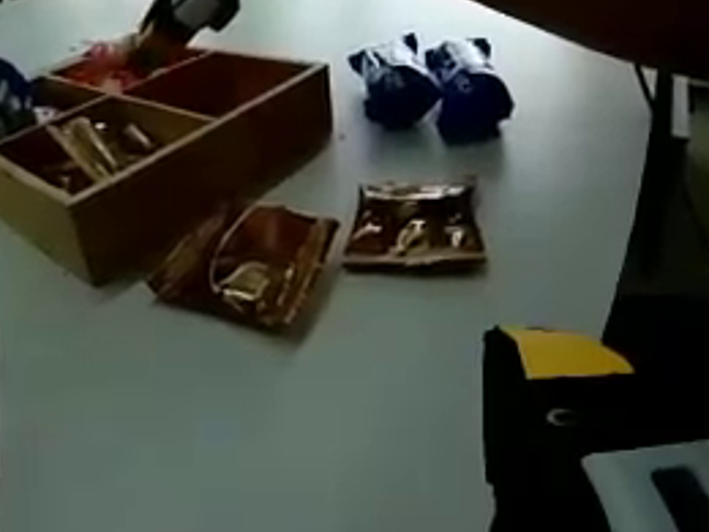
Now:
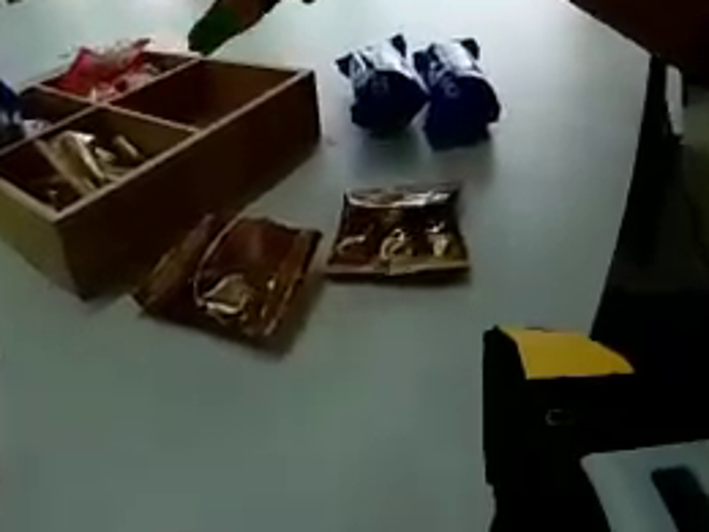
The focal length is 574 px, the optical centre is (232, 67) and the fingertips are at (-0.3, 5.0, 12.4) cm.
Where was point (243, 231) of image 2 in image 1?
[259, 219]
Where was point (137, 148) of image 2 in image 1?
[149, 137]
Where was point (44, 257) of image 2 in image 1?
[55, 244]
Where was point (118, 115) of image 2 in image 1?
[130, 105]
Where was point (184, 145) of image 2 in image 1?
[197, 135]
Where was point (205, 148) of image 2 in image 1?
[218, 138]
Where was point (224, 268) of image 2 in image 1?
[241, 256]
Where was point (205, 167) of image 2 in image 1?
[218, 157]
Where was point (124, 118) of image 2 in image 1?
[136, 107]
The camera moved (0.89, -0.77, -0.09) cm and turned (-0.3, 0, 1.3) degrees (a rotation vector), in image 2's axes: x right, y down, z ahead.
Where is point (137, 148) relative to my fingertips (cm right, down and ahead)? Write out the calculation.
Same point in image 1: (149, 137)
Lens distortion: small
Without the rotation = (149, 137) rotated by (0.3, 0, -1.3) degrees = (151, 136)
Parallax in x = 151 − 137 = 14 px
Pixels from centre = 151 − 232 = -81 px
Depth = (focal length × move right − pixels from centre × move ahead) ÷ parallax = (574 × 0.89 − (-81) × (-0.09)) ÷ 14 = (510.86 − 7.29) ÷ 14 = 503.57 ÷ 14 = 36.0 cm
Right of the camera = (x − centre x) × depth ÷ focal length = (137 − 232) × 36.0 ÷ 574 = -6.0 cm
Down from the camera = (y − centre y) × depth ÷ focal length = (148 − 67) × 36.0 ÷ 574 = 5.1 cm
From the fingertips = (right, down, depth) − fingertips = (-6.0, 5.1, 36.0) − (-0.3, 5.0, 12.4) = (-5.7, 0.1, 23.6) cm
If I closed now, would that point be between the fingertips? no
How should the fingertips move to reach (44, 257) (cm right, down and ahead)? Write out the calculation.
Same point in image 1: (55, 244)
Lens distortion: too large to triangulate
Depth ≈ 26.8 cm
Right of the camera ≈ -9.5 cm
Down from the camera ≈ 9.6 cm
From the fingertips = (right, down, depth) − fingertips = (-9.5, 9.6, 26.8) − (-0.3, 5.0, 12.4) = (-9.2, 4.6, 14.4) cm
If I closed now, would that point be between the fingertips? no
